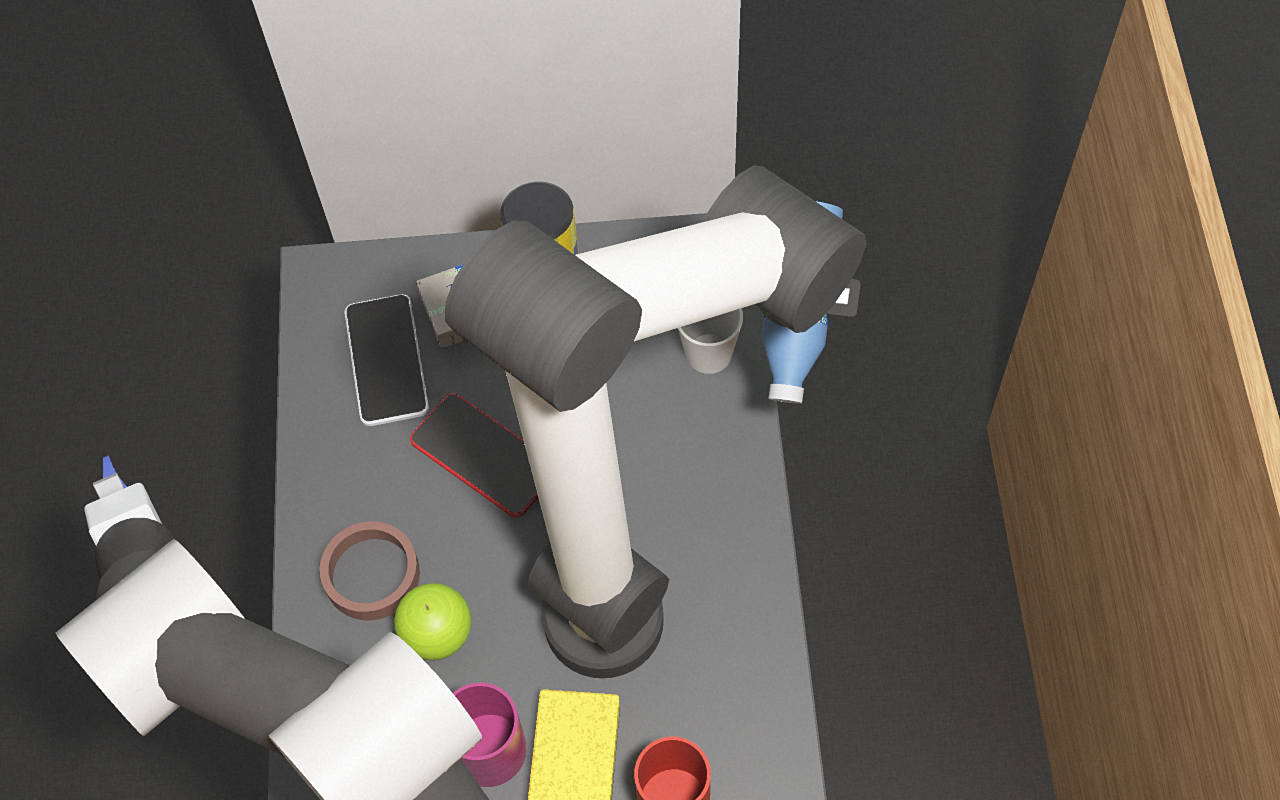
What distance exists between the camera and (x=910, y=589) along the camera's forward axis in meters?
2.315

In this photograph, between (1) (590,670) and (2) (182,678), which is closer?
(2) (182,678)

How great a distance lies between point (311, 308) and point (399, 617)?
15.32 inches

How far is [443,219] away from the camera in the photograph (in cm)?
227.5

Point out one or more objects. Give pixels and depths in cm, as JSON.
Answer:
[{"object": "phone", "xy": [478, 453], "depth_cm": 174.2}]

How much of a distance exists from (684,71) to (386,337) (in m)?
0.505

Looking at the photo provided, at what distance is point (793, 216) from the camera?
49.01 inches

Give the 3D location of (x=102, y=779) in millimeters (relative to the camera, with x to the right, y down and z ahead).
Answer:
(-685, 484, 2229)

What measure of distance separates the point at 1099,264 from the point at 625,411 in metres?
0.509

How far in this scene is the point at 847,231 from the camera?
1.246 meters

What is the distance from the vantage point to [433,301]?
1.800 m

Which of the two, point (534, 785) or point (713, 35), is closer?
point (534, 785)

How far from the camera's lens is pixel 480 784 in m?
1.588

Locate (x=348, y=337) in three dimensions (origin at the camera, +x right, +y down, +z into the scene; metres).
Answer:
(-0.302, -0.065, 1.809)

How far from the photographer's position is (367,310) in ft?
5.977

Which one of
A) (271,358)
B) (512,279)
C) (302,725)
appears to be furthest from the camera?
(271,358)

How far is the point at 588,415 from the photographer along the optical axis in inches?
47.33

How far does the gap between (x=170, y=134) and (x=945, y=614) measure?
1378 millimetres
